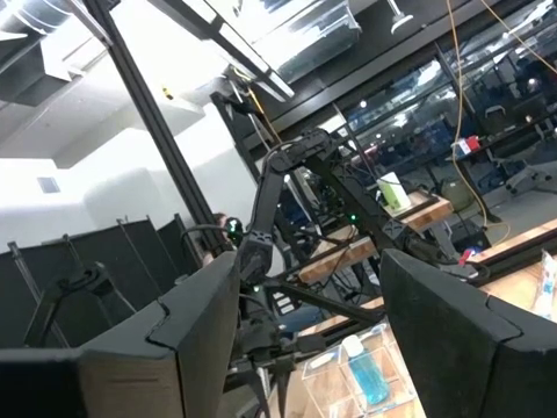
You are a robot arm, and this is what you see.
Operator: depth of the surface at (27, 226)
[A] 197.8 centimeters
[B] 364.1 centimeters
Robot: [B]
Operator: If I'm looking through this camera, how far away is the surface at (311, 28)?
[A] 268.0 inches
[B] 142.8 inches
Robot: [B]
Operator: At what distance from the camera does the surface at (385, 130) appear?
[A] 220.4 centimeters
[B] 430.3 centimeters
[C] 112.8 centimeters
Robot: [B]
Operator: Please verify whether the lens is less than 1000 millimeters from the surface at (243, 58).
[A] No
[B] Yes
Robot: [A]
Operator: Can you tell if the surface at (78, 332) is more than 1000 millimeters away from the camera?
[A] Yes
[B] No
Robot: [A]
